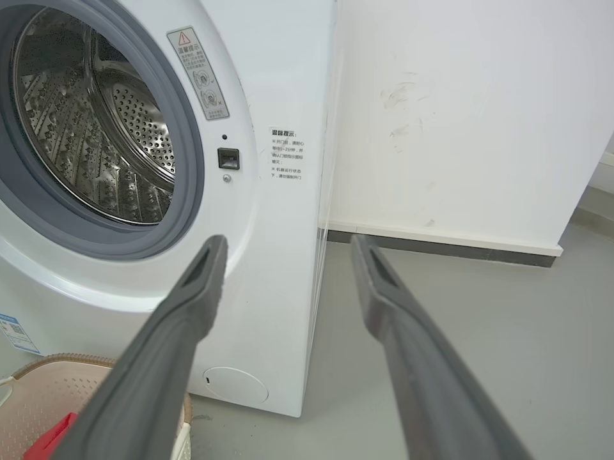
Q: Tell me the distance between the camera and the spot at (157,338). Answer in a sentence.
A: I'd estimate 6.8 cm.
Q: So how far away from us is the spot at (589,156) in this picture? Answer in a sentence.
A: Its depth is about 80.2 cm.
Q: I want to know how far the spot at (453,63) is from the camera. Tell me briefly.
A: About 74.0 cm.
